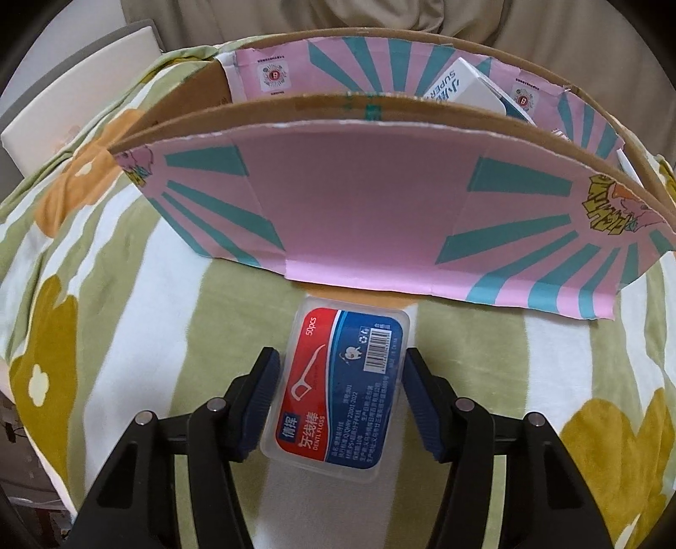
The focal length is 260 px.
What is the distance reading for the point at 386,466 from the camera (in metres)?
0.105

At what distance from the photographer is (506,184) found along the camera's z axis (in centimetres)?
7.0

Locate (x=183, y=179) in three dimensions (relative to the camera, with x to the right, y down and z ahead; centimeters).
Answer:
(-7.2, -5.0, 9.7)

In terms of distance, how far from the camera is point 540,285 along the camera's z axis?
4.56 inches

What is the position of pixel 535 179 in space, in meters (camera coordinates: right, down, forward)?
(0.066, -0.037, 0.063)

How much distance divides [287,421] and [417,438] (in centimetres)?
6.7

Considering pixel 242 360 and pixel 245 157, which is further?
pixel 242 360

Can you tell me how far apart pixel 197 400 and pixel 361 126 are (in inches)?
6.15

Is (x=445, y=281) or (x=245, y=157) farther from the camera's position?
(x=445, y=281)

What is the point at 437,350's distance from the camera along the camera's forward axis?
0.418 ft

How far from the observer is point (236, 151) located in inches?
3.14

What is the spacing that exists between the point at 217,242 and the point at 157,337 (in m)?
0.077

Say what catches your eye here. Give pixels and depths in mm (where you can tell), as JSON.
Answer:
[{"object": "clear dental floss box", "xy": [338, 387]}, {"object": "white carton", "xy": [469, 85], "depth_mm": 93}]

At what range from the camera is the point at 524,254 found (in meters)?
0.100

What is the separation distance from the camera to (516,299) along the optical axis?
0.122 m

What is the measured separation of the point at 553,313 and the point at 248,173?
191 mm

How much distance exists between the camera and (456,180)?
0.075m

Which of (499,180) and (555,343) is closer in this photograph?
(499,180)
